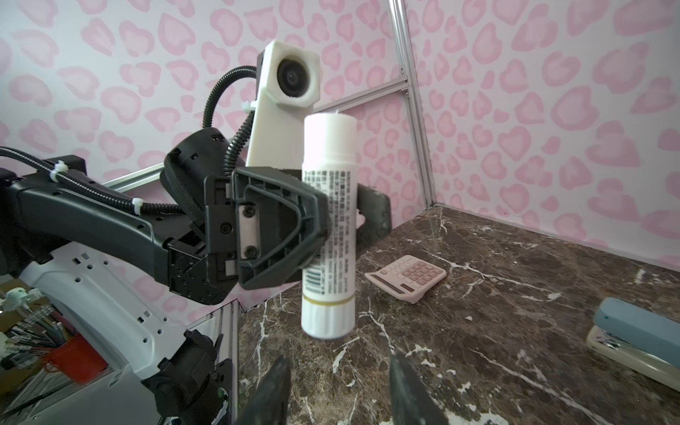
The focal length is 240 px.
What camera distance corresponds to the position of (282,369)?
0.263 ft

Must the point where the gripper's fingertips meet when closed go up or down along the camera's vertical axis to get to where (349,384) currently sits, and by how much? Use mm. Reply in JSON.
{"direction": "down", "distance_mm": 210}

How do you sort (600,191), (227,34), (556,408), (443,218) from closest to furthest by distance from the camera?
(556,408) < (600,191) < (227,34) < (443,218)

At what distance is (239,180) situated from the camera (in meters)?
0.137

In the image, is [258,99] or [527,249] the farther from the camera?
[527,249]

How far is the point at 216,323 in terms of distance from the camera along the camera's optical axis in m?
0.638

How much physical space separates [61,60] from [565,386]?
995mm

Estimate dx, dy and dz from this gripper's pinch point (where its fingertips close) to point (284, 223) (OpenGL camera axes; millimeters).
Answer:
(-30, 45, -47)

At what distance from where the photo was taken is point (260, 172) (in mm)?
126

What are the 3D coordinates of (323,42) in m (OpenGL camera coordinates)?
(-0.040, 0.443, -0.661)

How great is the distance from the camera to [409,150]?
0.834 m

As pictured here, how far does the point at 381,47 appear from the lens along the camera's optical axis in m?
0.724

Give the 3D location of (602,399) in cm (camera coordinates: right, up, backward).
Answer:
(30.8, -20.3, -27.7)

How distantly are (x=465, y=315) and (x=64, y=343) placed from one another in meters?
0.906

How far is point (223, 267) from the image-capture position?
0.484 ft

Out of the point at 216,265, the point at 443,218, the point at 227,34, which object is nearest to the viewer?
the point at 216,265

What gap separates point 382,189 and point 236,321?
1.903 ft

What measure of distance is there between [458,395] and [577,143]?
48.3 cm

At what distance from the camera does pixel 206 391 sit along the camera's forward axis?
0.384 metres

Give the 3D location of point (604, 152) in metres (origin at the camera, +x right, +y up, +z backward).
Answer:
(0.481, 0.102, -0.430)

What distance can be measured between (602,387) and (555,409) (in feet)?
0.208

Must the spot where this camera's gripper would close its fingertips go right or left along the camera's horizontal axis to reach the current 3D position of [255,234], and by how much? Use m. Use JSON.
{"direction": "left", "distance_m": 0.047}

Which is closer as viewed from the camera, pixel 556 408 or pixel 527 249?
pixel 556 408

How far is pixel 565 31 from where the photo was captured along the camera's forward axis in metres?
0.420

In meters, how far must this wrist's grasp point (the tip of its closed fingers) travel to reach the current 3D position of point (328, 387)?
0.371

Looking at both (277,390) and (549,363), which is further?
(549,363)

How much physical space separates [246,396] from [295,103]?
1.583ft
